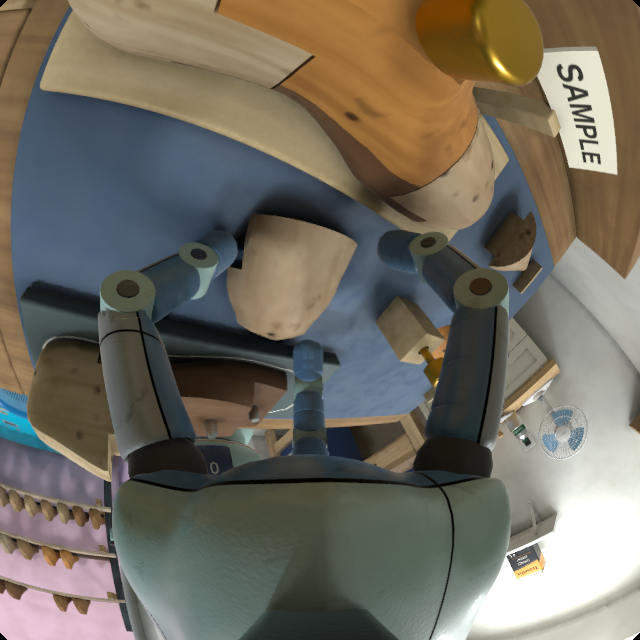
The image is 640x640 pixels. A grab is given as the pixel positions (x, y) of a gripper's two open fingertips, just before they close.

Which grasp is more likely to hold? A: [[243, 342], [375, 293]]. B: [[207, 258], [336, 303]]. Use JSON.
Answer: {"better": "B", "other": "slips"}

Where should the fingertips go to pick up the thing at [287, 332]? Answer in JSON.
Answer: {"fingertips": [[213, 301], [368, 237]]}

